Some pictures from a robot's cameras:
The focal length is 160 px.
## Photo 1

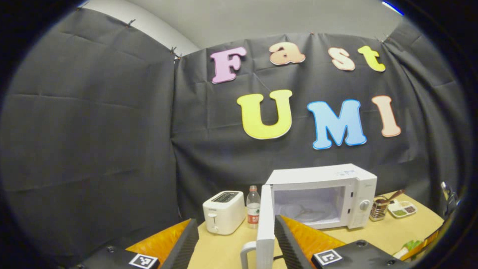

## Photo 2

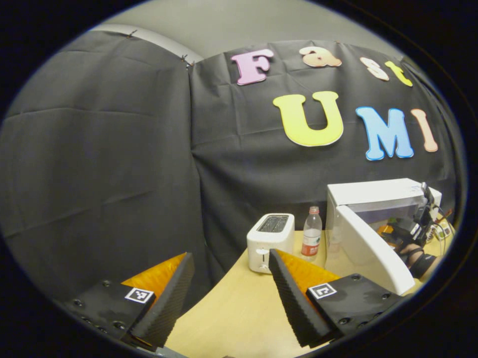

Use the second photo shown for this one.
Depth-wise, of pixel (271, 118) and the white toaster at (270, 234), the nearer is the white toaster at (270, 234).
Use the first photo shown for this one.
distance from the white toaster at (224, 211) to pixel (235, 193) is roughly 17.0 centimetres
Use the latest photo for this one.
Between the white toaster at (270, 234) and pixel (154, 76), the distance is 104.8 centimetres.
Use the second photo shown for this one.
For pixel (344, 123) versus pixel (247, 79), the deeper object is pixel (247, 79).
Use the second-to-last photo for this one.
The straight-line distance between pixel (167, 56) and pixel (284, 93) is 109.4 centimetres.
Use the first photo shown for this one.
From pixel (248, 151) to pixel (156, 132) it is 60.4 centimetres.
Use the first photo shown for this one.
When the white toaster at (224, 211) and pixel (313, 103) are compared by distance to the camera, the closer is the white toaster at (224, 211).
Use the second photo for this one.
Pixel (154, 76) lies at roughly 63.2 centimetres from the camera.
